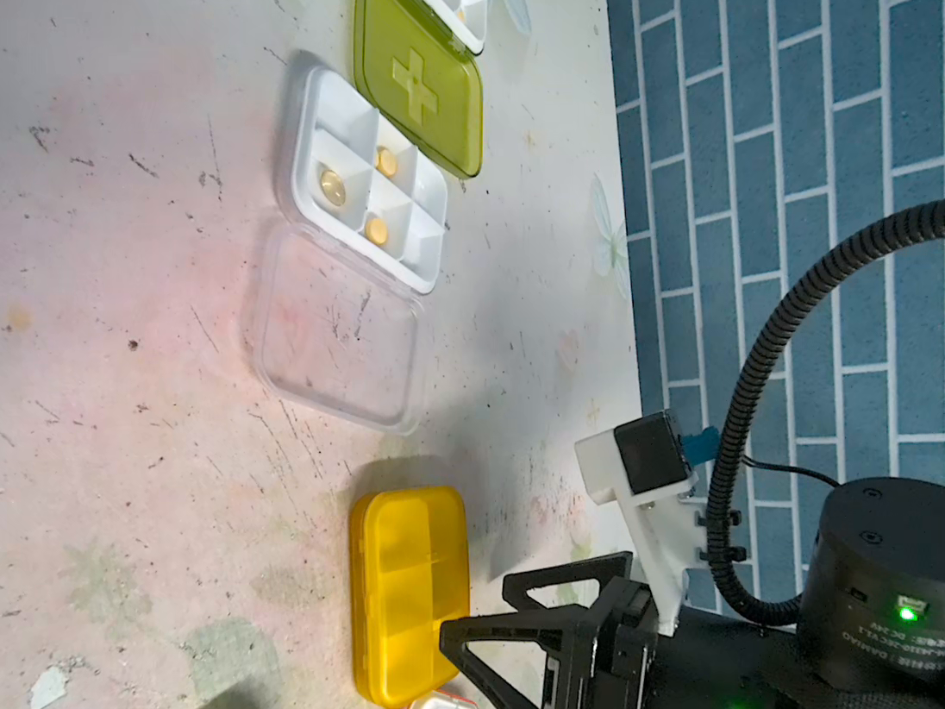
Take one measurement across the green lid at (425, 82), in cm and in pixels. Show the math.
True size: about 9.4 cm
Opposite edges: (355, 10), (482, 140)
Size in pixels = sqrt((482 - 355)^2 + (140 - 10)^2) = 182 px
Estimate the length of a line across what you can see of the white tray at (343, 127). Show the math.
True size: about 9.0 cm
Opposite edges: (299, 123), (441, 258)
Size in pixels = sqrt((441 - 299)^2 + (258 - 123)^2) = 196 px
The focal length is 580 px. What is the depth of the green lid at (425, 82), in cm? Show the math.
Distance from the camera = focal length * true size / size in pixels = 580 * 9.4 / 182 = 30.0 cm
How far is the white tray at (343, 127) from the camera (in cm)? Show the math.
Distance from the camera = focal length * true size / size in pixels = 580 * 9.0 / 196 = 26.6 cm
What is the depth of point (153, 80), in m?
0.207
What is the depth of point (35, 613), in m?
0.176
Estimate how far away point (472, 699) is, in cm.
35.4
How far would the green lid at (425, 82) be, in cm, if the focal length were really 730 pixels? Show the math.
Distance from the camera = focal length * true size / size in pixels = 730 * 9.4 / 182 = 37.7 cm
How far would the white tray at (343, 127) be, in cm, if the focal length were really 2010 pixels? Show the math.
Distance from the camera = focal length * true size / size in pixels = 2010 * 9.0 / 196 = 92.3 cm
